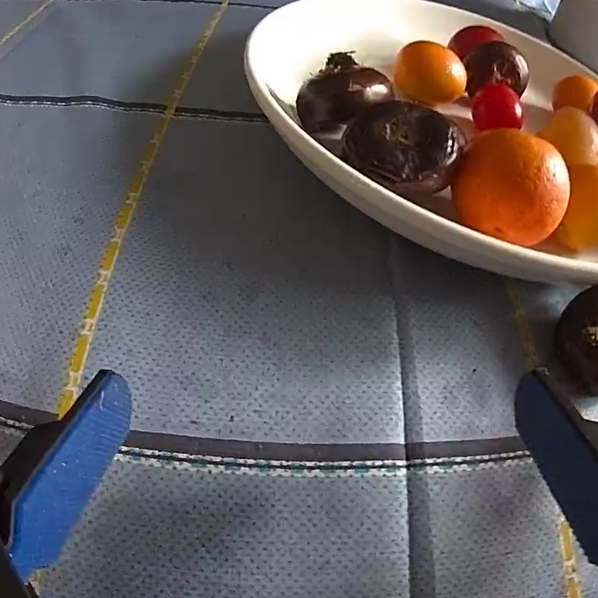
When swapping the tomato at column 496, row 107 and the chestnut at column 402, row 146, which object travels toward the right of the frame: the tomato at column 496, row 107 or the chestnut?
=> the chestnut
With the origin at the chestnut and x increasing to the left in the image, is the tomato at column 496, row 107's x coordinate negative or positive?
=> negative
